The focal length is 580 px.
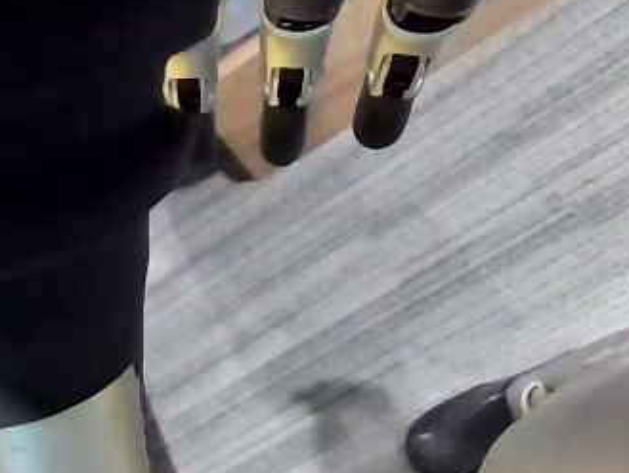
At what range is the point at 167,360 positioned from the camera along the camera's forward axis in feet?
2.206

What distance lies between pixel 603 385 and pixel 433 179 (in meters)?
0.511

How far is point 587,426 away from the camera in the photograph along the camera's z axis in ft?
0.479

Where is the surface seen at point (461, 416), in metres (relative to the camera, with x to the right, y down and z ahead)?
(0.131, 0.165, 0.562)

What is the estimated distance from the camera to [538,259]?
609 mm

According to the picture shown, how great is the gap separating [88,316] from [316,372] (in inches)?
22.91

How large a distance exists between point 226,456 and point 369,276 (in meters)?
0.249

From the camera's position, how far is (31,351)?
0.192 ft

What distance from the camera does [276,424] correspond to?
0.620 meters

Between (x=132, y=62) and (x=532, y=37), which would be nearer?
(x=132, y=62)

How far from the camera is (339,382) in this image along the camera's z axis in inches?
24.33

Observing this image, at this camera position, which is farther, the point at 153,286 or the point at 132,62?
the point at 153,286

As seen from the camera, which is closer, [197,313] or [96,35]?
[96,35]

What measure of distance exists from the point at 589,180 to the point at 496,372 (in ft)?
0.655

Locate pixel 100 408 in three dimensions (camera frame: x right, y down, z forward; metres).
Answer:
(-0.026, 0.021, 0.069)

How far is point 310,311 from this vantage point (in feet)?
2.117

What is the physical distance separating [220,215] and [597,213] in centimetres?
38.0

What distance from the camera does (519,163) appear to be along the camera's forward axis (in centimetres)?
64.1

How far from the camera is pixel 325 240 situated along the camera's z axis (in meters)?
0.666

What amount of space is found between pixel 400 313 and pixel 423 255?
6.3cm

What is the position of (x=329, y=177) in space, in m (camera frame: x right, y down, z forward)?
(0.015, -0.067, 0.688)
